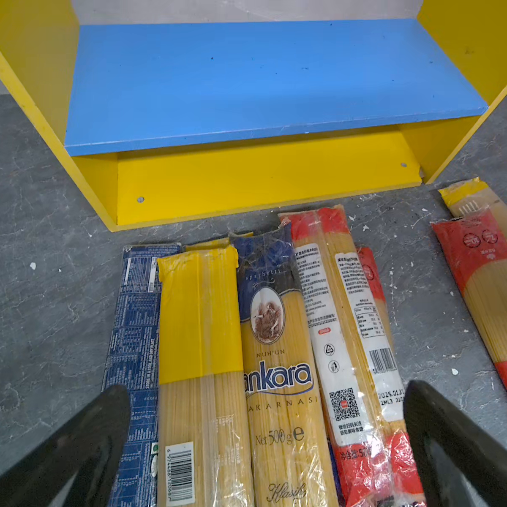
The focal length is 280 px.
<question>To crop this photo so the navy pack at 277,351 stays in but the yellow pack at 199,316 is cut off, which side should I trim from, left or right?</question>
<answer>left</answer>
<question>Pushing the dark blue box at 132,328 leftward: does that bring it nearer the image centre?</question>
<answer>no</answer>
